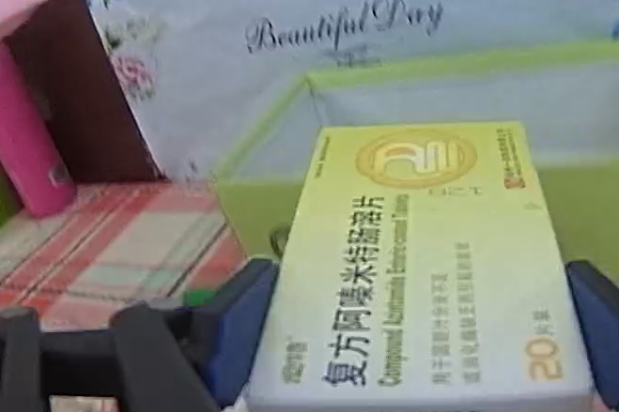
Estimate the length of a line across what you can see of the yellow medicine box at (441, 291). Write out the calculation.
Actual size ≈ 5.3 cm
Edge pixels: (272, 297), (568, 287)
Size in the image = √((568 − 272)² + (297 − 287)²) = 296 px
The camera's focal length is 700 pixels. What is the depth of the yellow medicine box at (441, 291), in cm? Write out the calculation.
Depth = focal length × actual size / size in the image = 700 × 5.3 / 296 = 12.5 cm
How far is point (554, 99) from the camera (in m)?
0.513
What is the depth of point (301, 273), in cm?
12.7
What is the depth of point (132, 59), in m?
0.615
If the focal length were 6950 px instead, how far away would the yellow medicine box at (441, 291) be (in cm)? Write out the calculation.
Depth = focal length × actual size / size in the image = 6950 × 5.3 / 296 = 124.4 cm
